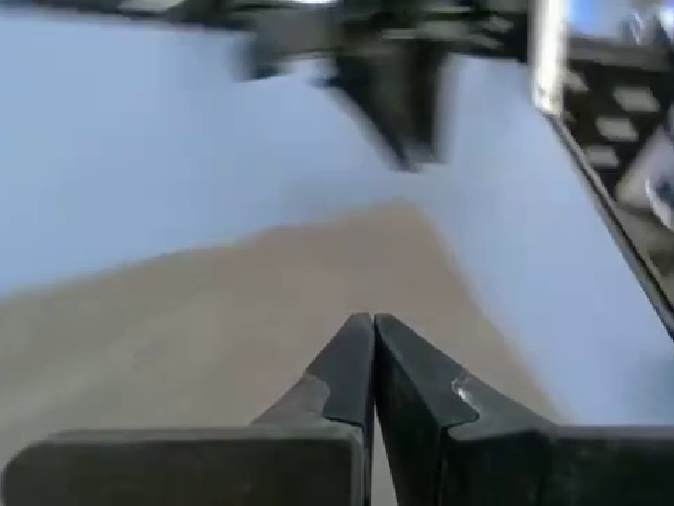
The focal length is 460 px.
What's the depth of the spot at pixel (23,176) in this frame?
approximately 35.5cm

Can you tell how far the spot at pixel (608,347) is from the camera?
approximately 27.7cm

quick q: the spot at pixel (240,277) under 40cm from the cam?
yes

